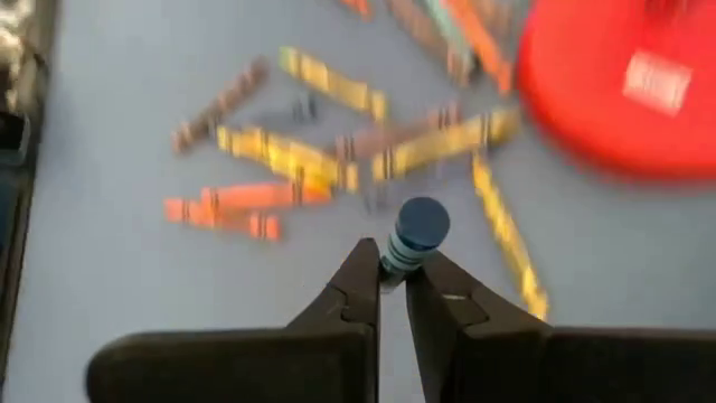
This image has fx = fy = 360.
What's the z-distance of pixel column 77, row 170 from the camera (cm)? A rough figure will do. Number only.
Answer: 29
Range to pixel column 271, row 75 (cm)? A rough figure will do. Number only.
Answer: 27
Find the depth of pixel column 508, row 47. [cm] A rough figure will do. Number only.
Answer: 23
Quick one: how much further out is pixel column 118, row 124 than pixel column 442, row 75 (cm)? A rough figure will do. Number only.
Answer: 6
i need the depth for pixel column 134, row 226
[cm] A rough figure will do. Number only.
Answer: 27
